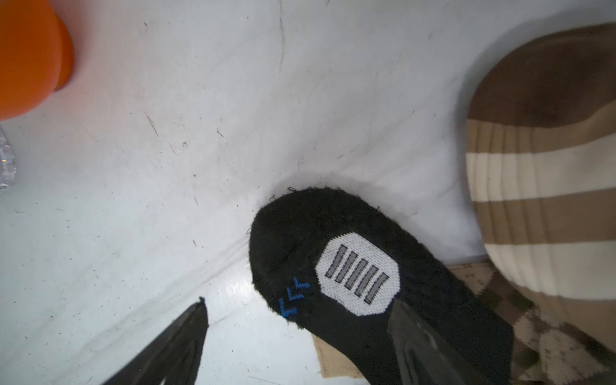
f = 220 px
Straight-line range from the fingertips to the black sock at x=350, y=266: five centimetres.
